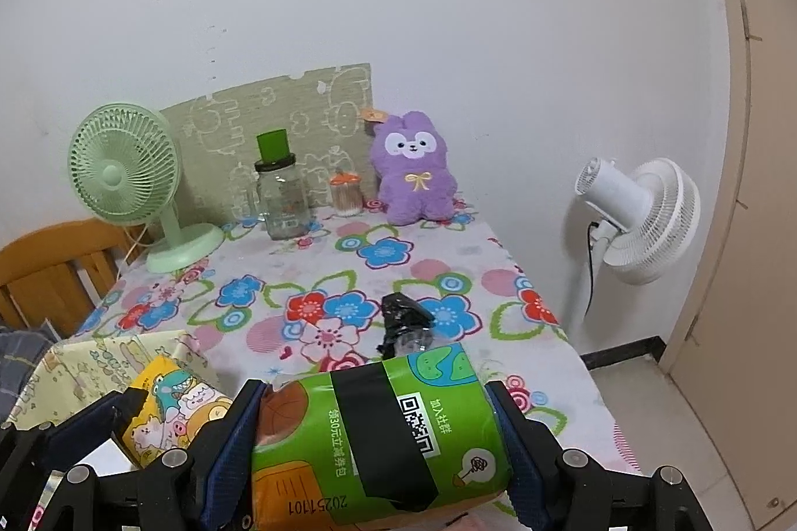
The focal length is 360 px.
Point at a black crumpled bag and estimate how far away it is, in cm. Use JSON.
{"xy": [403, 319], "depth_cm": 35.3}
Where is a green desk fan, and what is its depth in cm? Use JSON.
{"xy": [133, 180], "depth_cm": 44.4}
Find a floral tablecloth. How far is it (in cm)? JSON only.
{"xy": [320, 272], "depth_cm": 51.0}
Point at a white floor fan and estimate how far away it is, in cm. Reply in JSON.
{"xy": [639, 221], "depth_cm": 56.6}
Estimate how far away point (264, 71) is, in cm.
56.8
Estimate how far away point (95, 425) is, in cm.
11.3
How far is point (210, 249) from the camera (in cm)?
62.4
